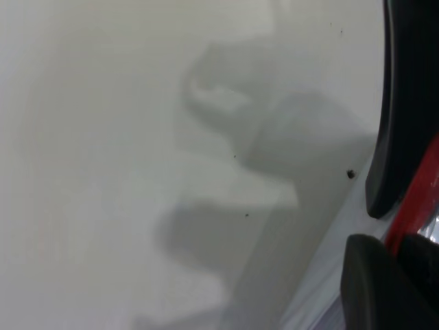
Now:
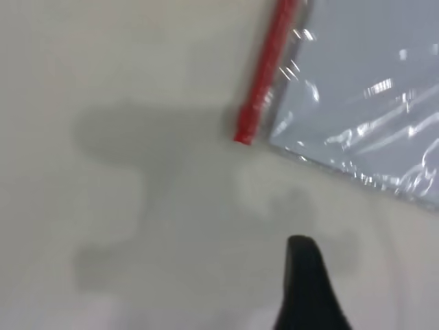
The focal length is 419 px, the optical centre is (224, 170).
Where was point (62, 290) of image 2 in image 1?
out of view
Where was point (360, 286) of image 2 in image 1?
out of view
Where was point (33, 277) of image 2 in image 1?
out of view
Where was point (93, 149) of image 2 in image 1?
out of view
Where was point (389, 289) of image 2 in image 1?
out of view
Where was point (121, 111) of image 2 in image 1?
out of view
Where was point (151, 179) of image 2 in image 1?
out of view
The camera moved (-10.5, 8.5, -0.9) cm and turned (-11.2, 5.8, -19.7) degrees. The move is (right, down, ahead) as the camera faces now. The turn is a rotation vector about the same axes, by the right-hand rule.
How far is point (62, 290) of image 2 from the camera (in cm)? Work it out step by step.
Same point in image 1: out of view, so can't triangulate
Depth ≈ 23.1 cm
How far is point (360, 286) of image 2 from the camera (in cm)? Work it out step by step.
Same point in image 1: out of view, so can't triangulate
Depth ≈ 25.5 cm
